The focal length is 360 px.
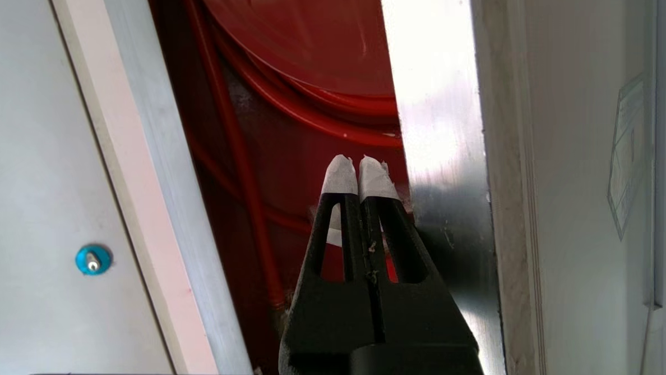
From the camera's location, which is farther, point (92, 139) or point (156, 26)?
point (92, 139)

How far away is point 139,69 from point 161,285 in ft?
1.13

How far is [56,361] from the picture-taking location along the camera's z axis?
54.6 cm

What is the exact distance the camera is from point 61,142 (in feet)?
1.64

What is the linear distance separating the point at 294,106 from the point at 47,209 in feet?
1.29

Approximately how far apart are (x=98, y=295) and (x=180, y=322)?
0.13 metres

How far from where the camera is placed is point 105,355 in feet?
1.85

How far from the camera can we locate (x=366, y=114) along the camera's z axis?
44.2 centimetres

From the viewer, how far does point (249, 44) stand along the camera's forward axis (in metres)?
0.38

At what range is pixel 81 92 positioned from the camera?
19.66 inches

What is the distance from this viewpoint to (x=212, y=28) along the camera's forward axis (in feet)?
1.35

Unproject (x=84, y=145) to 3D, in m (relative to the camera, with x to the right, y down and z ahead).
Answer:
(-0.360, -0.061, 0.510)

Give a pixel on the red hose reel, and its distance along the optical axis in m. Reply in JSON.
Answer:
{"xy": [312, 42], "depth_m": 0.387}

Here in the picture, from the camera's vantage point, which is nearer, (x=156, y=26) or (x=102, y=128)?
(x=156, y=26)

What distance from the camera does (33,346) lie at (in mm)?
532

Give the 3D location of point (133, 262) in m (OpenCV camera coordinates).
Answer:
(-0.310, 0.116, 0.552)

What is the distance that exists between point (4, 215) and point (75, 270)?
12.0cm

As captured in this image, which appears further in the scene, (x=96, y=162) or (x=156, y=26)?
(x=96, y=162)
